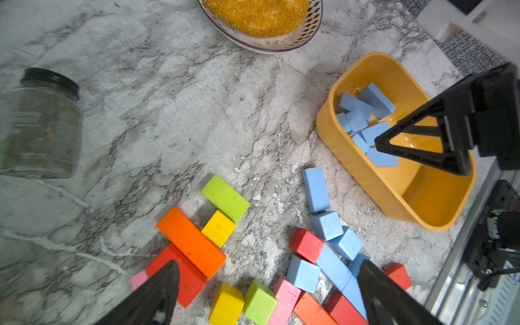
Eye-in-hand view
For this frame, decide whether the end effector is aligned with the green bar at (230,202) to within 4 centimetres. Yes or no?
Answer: No
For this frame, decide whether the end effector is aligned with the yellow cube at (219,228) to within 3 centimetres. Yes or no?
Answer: No
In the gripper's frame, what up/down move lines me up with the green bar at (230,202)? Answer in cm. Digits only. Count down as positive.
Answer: 5.5
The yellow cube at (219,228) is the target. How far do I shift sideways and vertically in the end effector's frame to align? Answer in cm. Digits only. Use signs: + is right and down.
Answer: -5.3, 6.7
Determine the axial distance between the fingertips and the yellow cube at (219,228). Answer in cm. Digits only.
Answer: 9.4
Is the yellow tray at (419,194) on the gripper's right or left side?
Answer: right
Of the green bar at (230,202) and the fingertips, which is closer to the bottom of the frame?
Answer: The fingertips
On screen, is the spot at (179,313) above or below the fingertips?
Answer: Below
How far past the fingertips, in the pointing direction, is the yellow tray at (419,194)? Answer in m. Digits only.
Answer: 0.187
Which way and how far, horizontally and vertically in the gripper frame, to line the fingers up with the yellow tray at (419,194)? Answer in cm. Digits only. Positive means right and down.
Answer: 25.7, 8.9
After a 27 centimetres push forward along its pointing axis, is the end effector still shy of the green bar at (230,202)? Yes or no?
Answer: No
